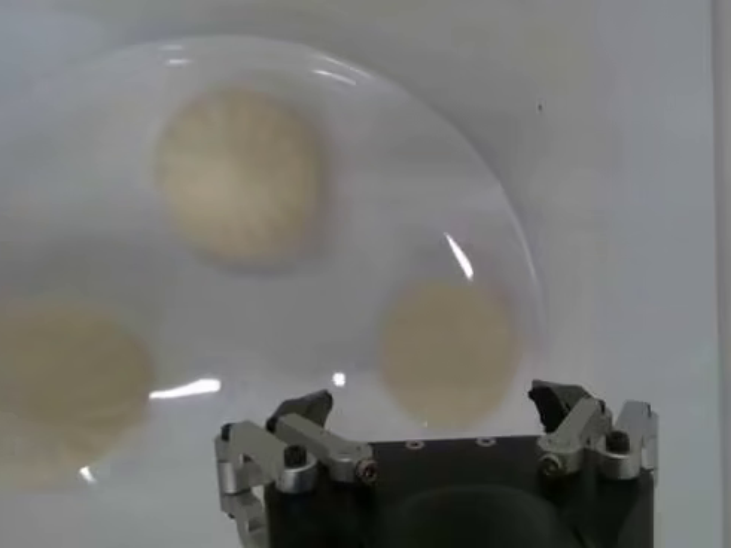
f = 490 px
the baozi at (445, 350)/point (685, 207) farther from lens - Point (685, 207).
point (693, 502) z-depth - 33.3cm.
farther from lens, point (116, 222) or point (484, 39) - Point (484, 39).
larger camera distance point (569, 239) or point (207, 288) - Point (569, 239).
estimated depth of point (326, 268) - 27.5cm.
